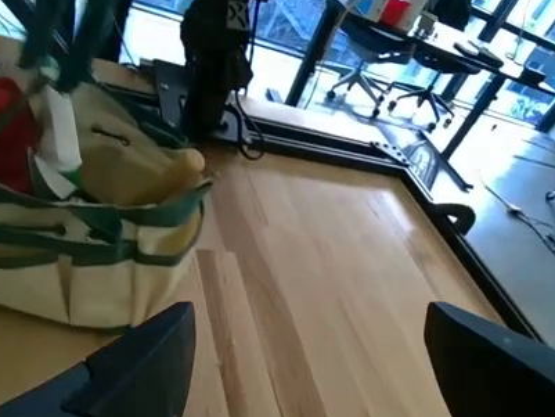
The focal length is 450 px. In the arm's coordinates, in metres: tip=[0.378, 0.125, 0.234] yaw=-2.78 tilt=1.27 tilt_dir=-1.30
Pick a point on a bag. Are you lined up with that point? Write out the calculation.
Bag: at (62, 229)
Where the gripper would land if lowered straight down: below the image
Offset right in the image ≈ -0.111 m
Offset up in the image ≈ 0.142 m
Image right, in the arm's axes = (cos(yaw), sin(yaw)) = (cos(-2.78), sin(-2.78)) = (-0.935, -0.354)
Image up, in the arm's axes = (-sin(yaw), cos(yaw)) = (0.354, -0.935)
Move = offset right * image right + offset up * image up = -0.111 * (-0.935, -0.354) + 0.142 * (0.354, -0.935) = (0.154, -0.093) m
Goal = tip + move = (0.378, 0.125) + (0.154, -0.093) = (0.532, 0.032) m
Distance to move = sqrt(0.154^2 + (-0.093)^2) = 0.180 m
Lined up (within 0.02 m)? 0.180 >= 0.02, so no
